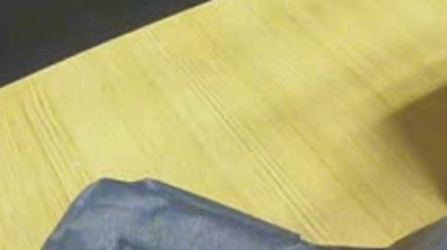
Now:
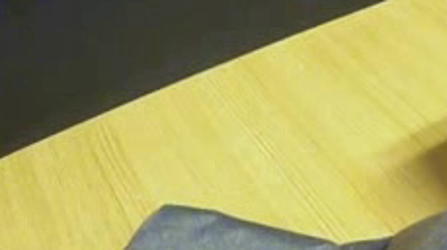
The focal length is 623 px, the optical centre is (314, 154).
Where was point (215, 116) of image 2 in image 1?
[159, 76]
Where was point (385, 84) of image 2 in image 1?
[344, 43]
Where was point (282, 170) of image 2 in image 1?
[232, 135]
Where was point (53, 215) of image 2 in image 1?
out of view
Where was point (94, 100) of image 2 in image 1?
[27, 59]
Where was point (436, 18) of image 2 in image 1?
out of view
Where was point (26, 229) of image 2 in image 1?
out of view
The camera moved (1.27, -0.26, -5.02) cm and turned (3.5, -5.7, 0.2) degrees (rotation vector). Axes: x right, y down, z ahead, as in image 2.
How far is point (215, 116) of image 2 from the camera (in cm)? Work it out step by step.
Match in image 1: (159, 76)
Lens distortion: too large to triangulate
Depth ≈ 61.0 cm
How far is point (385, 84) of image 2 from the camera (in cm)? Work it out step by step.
Match in image 1: (344, 43)
Lens distortion: too large to triangulate
Depth ≈ 63.0 cm
